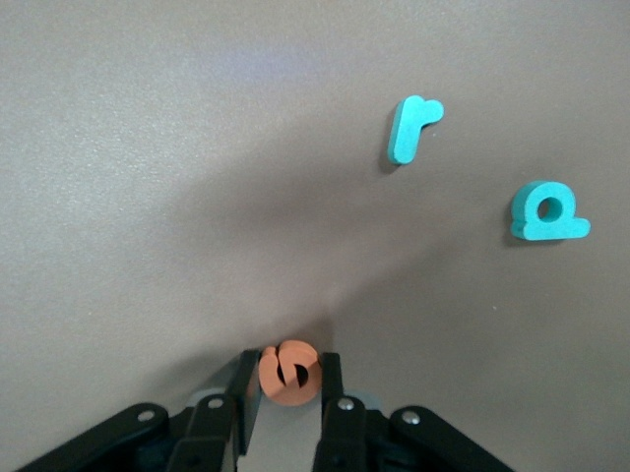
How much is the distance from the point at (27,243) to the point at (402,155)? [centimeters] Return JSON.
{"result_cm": 14.2}
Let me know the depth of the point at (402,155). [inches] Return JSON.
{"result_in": 5.7}
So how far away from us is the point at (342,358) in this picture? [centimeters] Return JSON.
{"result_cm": 16.3}
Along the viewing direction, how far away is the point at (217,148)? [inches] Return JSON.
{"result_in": 5.6}
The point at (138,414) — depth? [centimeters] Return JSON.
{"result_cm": 10.9}
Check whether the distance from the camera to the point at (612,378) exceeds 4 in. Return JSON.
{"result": true}
